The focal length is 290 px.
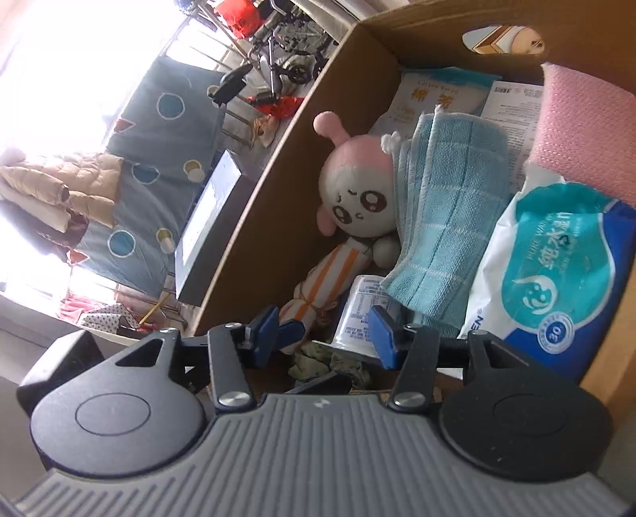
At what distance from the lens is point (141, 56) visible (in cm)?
182.0

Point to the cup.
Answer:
(358, 310)

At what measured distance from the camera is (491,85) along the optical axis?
21.6cm

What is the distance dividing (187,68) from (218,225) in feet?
5.54

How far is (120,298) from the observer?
6.509 ft

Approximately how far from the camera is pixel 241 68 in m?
1.65

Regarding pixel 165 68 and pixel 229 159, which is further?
pixel 165 68

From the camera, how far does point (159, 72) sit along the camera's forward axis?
1.75 m

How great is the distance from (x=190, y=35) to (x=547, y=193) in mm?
2744

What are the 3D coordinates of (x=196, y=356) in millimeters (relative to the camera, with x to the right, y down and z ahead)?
(-39, 34, 83)

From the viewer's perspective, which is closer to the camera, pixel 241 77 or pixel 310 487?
pixel 310 487

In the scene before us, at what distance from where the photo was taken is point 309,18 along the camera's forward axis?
140.8cm

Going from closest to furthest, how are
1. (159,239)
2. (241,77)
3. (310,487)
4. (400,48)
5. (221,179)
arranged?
1. (310,487)
2. (400,48)
3. (221,179)
4. (241,77)
5. (159,239)

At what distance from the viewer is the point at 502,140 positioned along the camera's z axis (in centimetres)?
17.6

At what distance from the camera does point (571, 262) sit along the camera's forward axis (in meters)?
0.11

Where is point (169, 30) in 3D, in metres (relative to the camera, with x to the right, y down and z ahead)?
(-1.338, -1.910, 1.857)

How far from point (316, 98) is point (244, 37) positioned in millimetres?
1945

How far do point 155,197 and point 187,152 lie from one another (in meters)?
0.41
